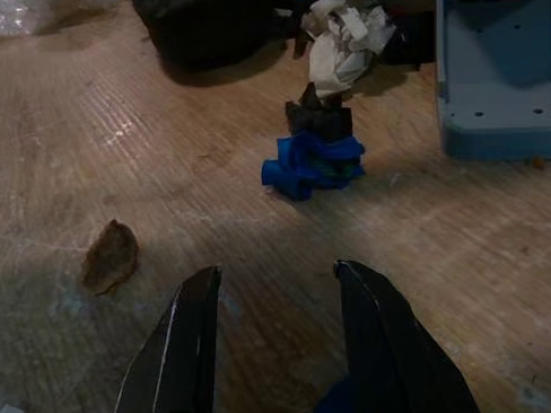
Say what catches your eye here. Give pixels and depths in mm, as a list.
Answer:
- crumpled white paper (344, 41): 193 mm
- small brown scrap (112, 255): 157 mm

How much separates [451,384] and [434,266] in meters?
0.06

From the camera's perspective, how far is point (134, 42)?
0.31m

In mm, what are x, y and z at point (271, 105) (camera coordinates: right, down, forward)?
(-2, -47, 215)

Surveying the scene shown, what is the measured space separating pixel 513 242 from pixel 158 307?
0.11 m

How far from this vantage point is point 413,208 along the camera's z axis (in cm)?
15.3

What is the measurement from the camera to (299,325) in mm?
130

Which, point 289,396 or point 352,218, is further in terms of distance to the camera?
point 352,218

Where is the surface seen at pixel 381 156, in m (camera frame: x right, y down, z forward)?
(0.039, -0.019, 0.174)

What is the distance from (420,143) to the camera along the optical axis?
0.570 feet

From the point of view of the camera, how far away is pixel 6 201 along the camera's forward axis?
0.678 feet

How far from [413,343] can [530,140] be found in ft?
0.33

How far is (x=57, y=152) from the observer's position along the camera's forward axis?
0.23m

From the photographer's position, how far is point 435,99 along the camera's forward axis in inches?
7.32

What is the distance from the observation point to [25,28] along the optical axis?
1.189ft

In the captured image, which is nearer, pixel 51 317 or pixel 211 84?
pixel 51 317

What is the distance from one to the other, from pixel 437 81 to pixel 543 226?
6.7cm
